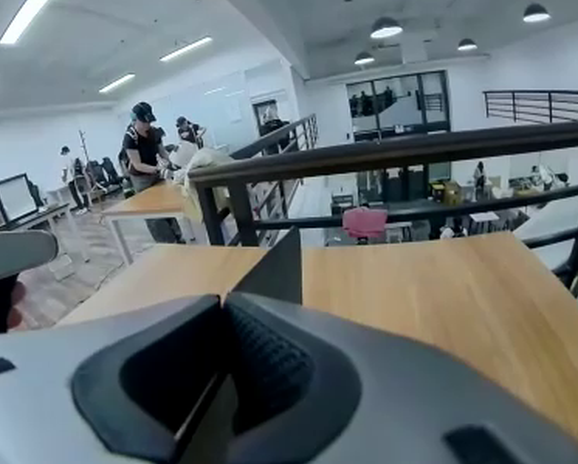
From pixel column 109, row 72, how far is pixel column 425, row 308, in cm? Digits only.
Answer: 690.1
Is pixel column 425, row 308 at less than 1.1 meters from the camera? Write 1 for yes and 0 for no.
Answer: 1
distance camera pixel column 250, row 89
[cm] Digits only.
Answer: 465.1
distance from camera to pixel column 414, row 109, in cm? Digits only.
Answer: 529.6
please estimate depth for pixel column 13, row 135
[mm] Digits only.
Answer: 2363
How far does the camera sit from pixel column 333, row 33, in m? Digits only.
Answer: 4.260
